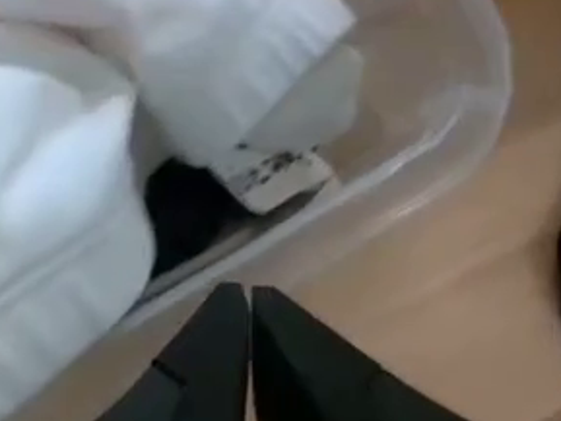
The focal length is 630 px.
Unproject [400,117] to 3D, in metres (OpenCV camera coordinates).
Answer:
(0.055, -0.044, 0.308)

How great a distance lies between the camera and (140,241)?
0.499 feet

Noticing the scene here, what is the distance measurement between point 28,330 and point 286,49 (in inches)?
3.73

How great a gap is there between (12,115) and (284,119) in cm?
7.6

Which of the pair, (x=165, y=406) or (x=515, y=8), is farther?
(x=515, y=8)

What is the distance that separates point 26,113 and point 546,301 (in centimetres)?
25.2

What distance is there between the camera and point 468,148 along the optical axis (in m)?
0.311

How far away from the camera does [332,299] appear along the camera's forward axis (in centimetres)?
28.8

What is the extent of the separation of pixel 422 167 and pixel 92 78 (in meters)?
0.192

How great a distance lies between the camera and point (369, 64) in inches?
12.17

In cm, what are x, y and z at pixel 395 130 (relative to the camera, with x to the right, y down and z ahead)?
(5.2, -3.7, 30.6)

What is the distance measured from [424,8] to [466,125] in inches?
2.36

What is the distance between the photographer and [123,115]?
0.147 meters

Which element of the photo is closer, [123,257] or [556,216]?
[123,257]

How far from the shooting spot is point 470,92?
316 millimetres

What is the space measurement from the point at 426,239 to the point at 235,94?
0.164 meters

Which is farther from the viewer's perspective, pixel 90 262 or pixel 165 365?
pixel 90 262

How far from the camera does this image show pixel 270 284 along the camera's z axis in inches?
11.16

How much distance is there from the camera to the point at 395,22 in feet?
1.029

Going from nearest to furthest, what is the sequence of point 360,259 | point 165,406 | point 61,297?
point 165,406, point 61,297, point 360,259

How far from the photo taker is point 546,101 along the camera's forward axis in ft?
1.059

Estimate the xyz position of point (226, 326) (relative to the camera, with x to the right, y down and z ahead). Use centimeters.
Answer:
(-0.8, 1.6, 8.5)

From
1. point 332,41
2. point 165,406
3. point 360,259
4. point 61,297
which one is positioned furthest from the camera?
point 360,259
